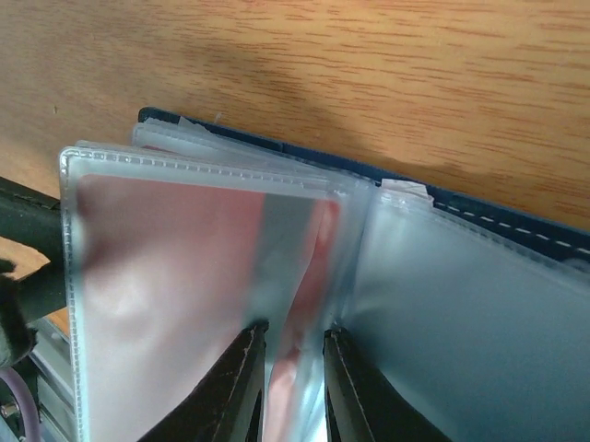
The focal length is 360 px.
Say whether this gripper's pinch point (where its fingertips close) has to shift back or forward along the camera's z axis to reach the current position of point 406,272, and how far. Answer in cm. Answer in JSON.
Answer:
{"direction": "back", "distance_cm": 2.1}

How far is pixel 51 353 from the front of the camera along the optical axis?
22.6 centimetres

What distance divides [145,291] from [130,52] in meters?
0.086

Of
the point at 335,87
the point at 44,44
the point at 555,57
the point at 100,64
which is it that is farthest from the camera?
the point at 44,44

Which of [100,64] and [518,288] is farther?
[100,64]

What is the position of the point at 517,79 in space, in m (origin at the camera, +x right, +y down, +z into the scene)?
(0.041, -0.026, 0.066)

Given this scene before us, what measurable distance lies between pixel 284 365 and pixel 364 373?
3.3cm

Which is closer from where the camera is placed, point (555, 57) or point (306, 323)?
point (555, 57)

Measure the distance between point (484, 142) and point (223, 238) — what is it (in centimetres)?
6.0

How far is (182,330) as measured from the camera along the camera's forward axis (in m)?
0.097

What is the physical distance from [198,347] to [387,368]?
0.164 ft

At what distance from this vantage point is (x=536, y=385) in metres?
0.066

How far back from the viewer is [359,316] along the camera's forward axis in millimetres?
83

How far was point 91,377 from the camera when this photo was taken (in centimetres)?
9.9

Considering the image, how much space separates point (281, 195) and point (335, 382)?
4.2cm

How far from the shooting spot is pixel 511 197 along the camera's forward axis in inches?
2.76

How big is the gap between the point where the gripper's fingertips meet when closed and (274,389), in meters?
0.014

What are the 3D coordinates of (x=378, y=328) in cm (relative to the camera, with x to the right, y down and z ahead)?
(1.9, 2.5, 8.1)

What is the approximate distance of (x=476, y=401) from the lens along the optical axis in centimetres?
7.3

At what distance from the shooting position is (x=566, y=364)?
0.062 metres

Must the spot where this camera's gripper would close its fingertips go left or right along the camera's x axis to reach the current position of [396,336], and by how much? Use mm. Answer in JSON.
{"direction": "right", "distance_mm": 22}

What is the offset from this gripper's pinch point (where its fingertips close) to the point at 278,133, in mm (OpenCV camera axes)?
(-4, -57, 3)

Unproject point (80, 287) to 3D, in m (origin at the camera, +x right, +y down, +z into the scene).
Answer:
(-0.054, 0.018, 0.091)

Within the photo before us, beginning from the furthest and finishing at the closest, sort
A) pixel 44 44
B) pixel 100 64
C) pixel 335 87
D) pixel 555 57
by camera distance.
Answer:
pixel 44 44 > pixel 100 64 > pixel 335 87 > pixel 555 57

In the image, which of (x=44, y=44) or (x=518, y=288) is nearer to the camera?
(x=518, y=288)

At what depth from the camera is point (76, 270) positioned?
3.51 inches

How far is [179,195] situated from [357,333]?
0.173ft
